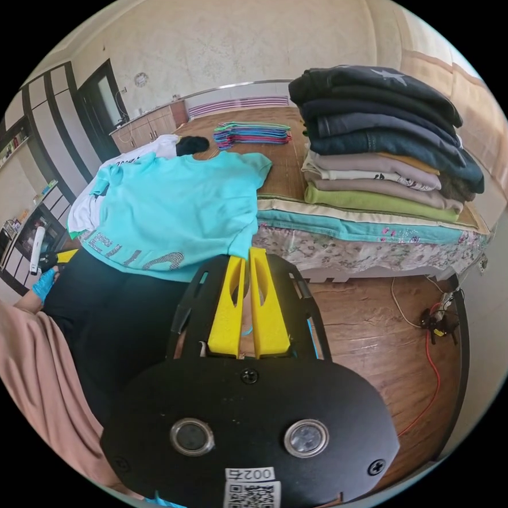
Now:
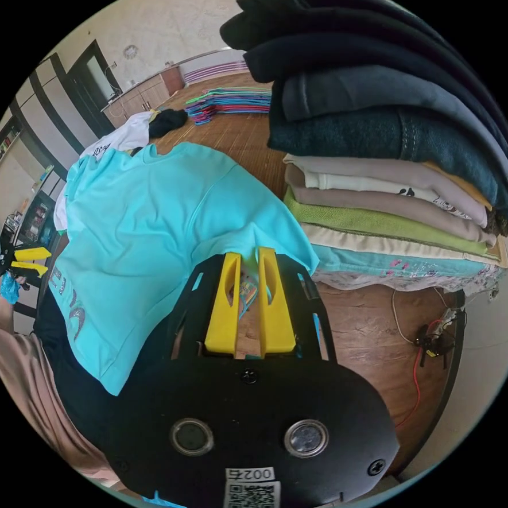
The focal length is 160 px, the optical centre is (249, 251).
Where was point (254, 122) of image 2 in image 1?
[268, 149]
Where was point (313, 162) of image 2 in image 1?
[327, 161]
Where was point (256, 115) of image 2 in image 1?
[268, 144]
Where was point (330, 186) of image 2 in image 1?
[335, 177]
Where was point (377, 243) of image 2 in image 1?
[369, 217]
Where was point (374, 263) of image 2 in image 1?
[370, 231]
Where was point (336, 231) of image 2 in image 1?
[341, 210]
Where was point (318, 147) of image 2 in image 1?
[333, 150]
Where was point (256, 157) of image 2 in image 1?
[278, 170]
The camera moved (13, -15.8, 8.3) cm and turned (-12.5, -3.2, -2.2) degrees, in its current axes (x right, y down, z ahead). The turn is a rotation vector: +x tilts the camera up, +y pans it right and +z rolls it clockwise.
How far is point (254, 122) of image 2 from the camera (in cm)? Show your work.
Match in image 1: (268, 149)
Lens distortion: too large to triangulate
Estimated depth: about 47.1 cm
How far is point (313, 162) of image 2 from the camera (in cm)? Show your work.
Match in image 1: (327, 161)
Lens distortion: too large to triangulate
Estimated depth: about 18.2 cm
